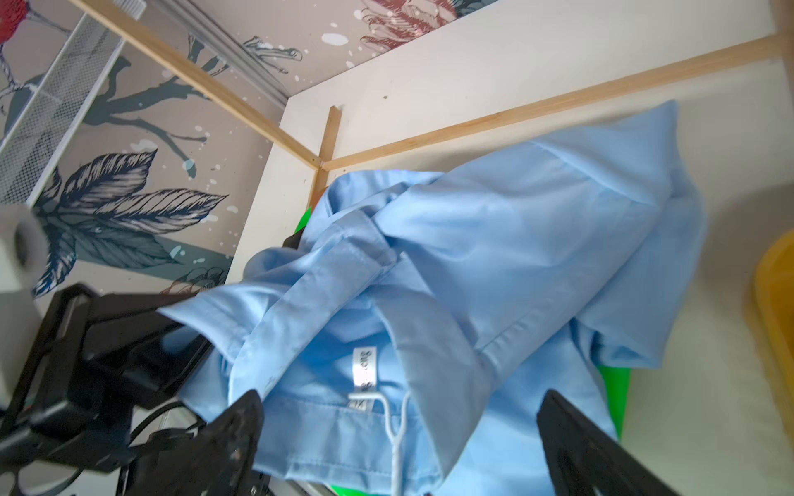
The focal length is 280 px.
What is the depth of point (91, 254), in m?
0.543
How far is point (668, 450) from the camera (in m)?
0.208
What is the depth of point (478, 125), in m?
0.389
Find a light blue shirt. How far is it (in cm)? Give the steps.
Pixel: (508, 271)
Opposite edges: (180, 393), (689, 280)
Span in pixels = √((689 − 180)² + (393 − 280)²) = 521 px
Physical span ≈ 32.8 cm
Distance from the camera = focal length × physical span ÷ span in pixels = 280 × 32.8 ÷ 521 = 17.6 cm
